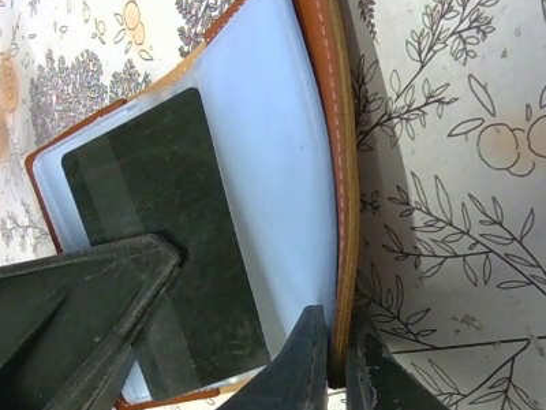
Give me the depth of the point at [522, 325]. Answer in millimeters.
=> approx. 113 mm
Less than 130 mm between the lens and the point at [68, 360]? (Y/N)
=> N
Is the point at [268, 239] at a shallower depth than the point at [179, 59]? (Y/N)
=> Y
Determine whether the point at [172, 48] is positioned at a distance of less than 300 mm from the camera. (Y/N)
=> Y
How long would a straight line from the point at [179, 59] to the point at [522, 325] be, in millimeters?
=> approx. 136 mm
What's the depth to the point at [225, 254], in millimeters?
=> approx. 177 mm
